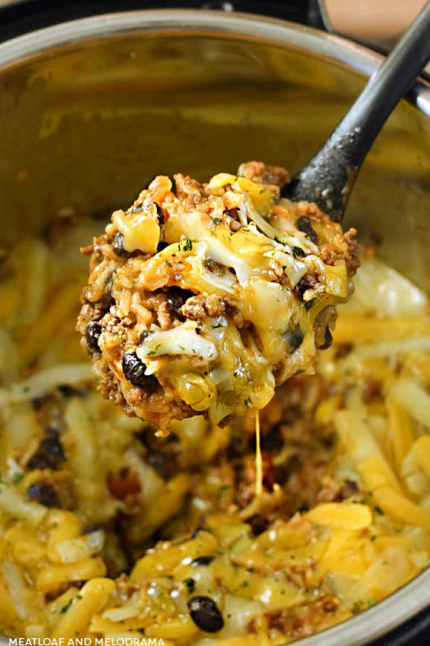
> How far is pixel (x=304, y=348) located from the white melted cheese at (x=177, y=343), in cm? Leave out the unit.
5.1
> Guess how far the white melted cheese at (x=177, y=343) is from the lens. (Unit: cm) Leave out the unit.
38.7
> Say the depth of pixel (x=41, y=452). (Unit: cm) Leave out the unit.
52.3
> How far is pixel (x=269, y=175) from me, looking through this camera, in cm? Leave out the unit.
46.0
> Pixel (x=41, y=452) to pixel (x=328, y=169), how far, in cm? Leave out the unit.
18.1
